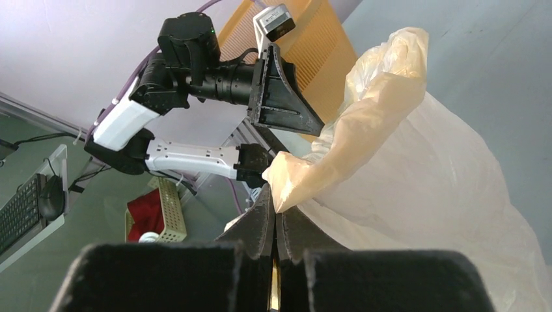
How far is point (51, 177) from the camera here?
65.5 cm

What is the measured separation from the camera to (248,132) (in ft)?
2.976

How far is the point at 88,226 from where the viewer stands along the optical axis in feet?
7.091

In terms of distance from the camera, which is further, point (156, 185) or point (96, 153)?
point (156, 185)

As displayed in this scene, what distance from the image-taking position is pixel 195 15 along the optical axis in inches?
13.78

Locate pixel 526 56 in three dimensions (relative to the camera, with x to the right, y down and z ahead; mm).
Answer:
(436, -176, 487)

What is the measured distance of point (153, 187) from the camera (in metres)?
0.983

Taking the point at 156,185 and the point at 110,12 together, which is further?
the point at 156,185

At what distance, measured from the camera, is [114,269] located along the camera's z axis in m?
0.031

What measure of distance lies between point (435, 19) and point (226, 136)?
68.0 centimetres

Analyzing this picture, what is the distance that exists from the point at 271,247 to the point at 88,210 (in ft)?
8.488

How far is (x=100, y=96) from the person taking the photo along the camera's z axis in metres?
0.714

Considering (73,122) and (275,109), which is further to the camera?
(73,122)

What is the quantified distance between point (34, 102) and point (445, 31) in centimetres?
95.7

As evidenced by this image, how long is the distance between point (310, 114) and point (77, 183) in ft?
2.443

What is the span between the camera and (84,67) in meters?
0.664

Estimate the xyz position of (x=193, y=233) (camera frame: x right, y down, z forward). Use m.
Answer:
(-0.262, 0.238, 0.860)

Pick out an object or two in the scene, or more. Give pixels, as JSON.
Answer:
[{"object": "film", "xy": [422, 181]}]
